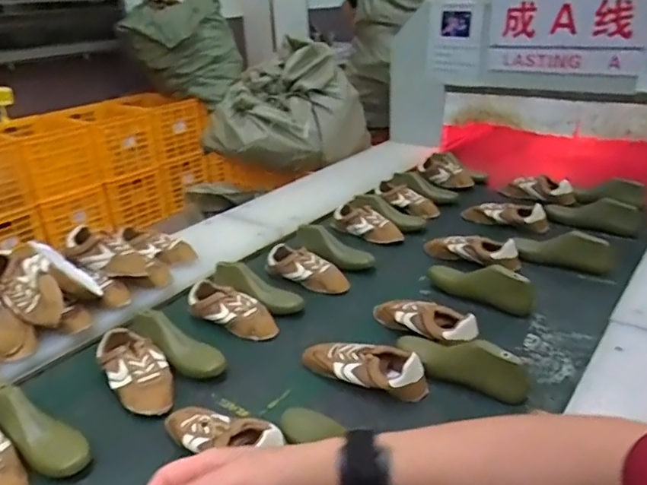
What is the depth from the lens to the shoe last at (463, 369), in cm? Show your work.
Opposite edges: (398, 339), (530, 384)
Actual size across the view ≈ 25.1 cm
Apparent size = √((530 − 398)² + (384 − 339)²) = 139 px
Focal length ≈ 550 px
Distance from the camera = focal length × actual size / apparent size = 550 × 25.1 / 139 = 99.3 cm
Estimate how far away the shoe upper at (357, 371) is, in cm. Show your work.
Opposite edges: (303, 351), (428, 389)
Actual size across the view ≈ 23.7 cm
Apparent size = √((428 − 303)² + (389 − 351)²) = 131 px
Distance from the camera = focal length × actual size / apparent size = 550 × 23.7 / 131 = 99.5 cm
